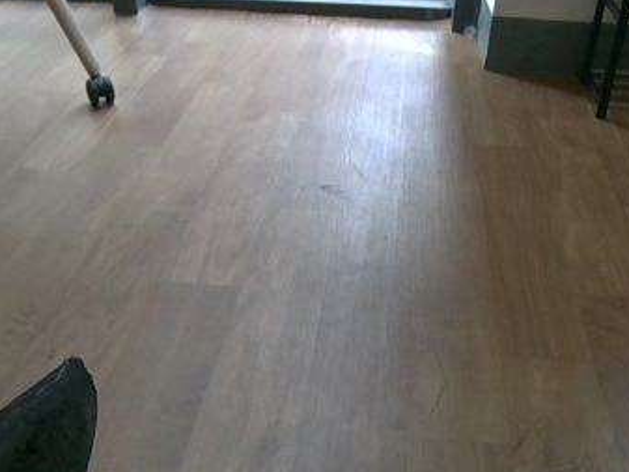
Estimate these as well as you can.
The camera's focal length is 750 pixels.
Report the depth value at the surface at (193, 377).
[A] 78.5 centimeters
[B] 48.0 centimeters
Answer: A
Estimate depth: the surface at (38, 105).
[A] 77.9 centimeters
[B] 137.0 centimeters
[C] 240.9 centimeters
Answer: B
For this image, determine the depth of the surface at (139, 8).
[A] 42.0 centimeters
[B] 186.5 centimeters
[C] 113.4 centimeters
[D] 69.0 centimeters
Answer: B
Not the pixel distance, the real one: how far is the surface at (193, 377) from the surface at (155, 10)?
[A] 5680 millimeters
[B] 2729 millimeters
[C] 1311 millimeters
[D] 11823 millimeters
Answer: C
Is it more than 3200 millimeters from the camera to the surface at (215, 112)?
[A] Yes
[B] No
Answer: B
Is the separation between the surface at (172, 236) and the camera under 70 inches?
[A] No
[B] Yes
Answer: B
